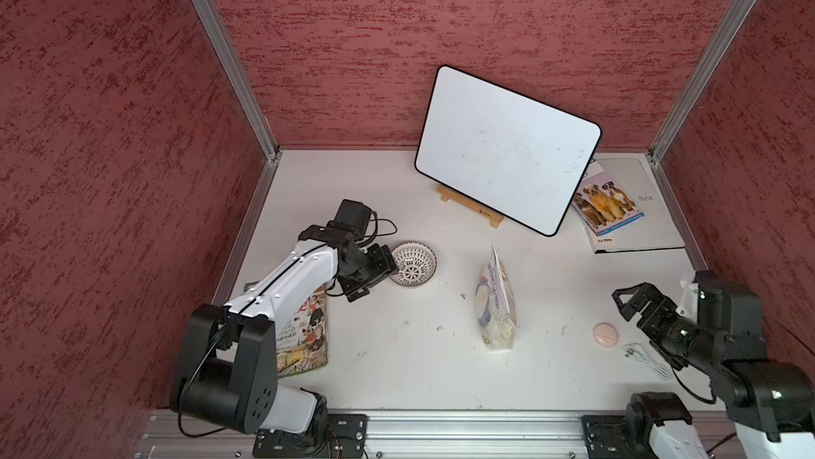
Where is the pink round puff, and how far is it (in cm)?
(605, 334), 86.5 cm
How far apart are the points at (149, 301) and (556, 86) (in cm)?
104.1
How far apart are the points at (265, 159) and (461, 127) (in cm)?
66.6
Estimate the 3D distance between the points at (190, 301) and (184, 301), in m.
0.031
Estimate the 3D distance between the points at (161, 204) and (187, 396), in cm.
49.3
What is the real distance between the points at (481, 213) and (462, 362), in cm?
35.2
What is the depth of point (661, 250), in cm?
99.1
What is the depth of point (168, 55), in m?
0.813
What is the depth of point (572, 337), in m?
0.880
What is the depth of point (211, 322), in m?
0.441
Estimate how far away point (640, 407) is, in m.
0.680
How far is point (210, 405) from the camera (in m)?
0.432
